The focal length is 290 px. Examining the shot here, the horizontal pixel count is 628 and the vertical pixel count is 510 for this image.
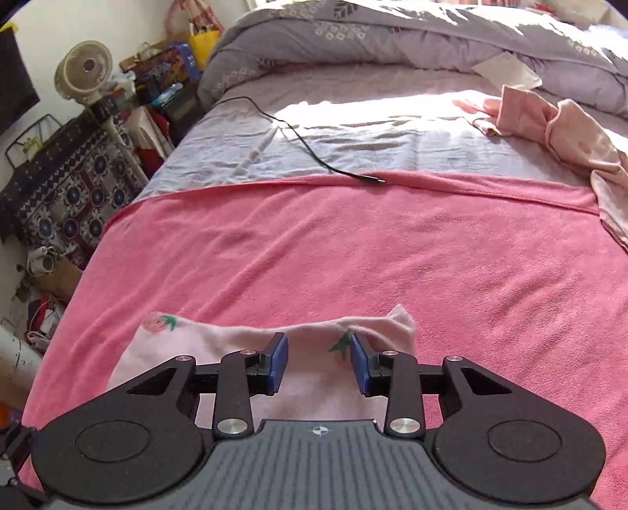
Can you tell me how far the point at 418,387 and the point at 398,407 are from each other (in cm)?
1.2

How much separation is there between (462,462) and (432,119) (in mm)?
506

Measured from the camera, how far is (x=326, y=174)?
34.4cm

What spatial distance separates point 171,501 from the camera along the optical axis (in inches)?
1.30

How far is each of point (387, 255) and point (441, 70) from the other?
2.152 ft

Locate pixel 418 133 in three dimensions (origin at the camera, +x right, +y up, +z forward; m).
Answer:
(0.150, 0.215, 0.399)

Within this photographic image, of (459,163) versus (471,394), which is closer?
(471,394)

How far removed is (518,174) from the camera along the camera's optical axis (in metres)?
0.317

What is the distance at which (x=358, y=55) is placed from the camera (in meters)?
0.635

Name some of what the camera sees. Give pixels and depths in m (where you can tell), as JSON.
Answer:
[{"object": "black cable", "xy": [317, 159]}, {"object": "grey sheet", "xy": [353, 130], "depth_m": 0.429}, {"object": "fan", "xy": [84, 72]}, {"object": "grey duvet", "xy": [392, 35], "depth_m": 0.563}]

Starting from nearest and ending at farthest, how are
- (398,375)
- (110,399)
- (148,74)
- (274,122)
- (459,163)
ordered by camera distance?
(110,399) → (398,375) → (459,163) → (274,122) → (148,74)

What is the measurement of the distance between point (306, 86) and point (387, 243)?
544 millimetres

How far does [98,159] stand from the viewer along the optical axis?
1002mm

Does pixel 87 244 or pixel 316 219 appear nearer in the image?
pixel 316 219

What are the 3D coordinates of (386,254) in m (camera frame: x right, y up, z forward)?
(0.059, 0.018, 0.264)

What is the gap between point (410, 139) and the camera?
39.0cm

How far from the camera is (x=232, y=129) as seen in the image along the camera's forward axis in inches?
20.41

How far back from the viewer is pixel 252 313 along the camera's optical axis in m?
0.248
